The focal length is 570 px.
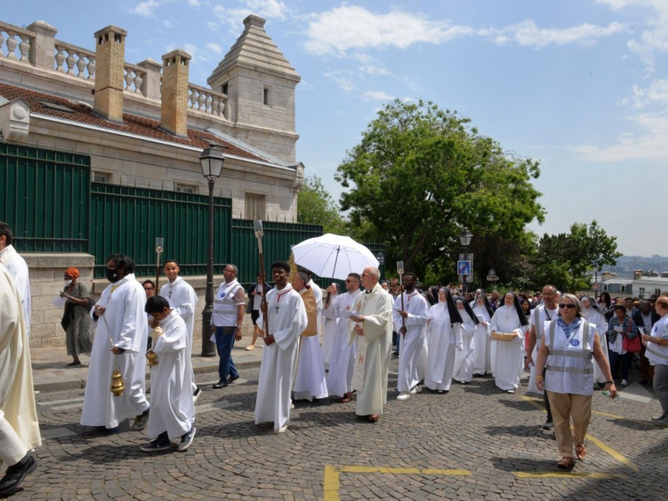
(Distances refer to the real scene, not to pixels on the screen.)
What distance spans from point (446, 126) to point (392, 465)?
33995mm

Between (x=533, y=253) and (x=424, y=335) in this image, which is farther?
(x=533, y=253)

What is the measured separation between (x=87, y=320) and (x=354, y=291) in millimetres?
4639

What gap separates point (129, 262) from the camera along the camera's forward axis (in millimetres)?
6463

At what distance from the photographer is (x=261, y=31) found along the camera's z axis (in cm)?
2687

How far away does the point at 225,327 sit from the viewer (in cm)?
916

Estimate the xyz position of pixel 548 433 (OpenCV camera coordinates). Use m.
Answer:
(2.70, 2.29, 7.08)

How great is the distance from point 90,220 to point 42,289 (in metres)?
2.08

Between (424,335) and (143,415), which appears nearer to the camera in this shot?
(143,415)

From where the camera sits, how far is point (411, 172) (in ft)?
106

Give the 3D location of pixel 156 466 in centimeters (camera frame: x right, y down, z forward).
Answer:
(-162, 197, 523)

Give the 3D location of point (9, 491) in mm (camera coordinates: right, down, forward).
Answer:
(-2518, 1875, 4471)

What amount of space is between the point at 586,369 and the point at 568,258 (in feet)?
157

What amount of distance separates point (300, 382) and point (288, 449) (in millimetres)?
2322

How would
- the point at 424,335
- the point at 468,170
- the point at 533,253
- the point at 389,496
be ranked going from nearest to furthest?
the point at 389,496
the point at 424,335
the point at 468,170
the point at 533,253

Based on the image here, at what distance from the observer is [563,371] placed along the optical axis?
5808 millimetres

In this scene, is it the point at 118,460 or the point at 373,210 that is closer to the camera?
the point at 118,460

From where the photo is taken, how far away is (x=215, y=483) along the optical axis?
16.0ft

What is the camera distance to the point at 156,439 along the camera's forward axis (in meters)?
5.64

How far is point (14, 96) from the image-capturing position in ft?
52.3

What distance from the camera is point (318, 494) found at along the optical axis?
185 inches

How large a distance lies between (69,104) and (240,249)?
23.6 ft

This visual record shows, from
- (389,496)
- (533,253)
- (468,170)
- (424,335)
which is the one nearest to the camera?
(389,496)
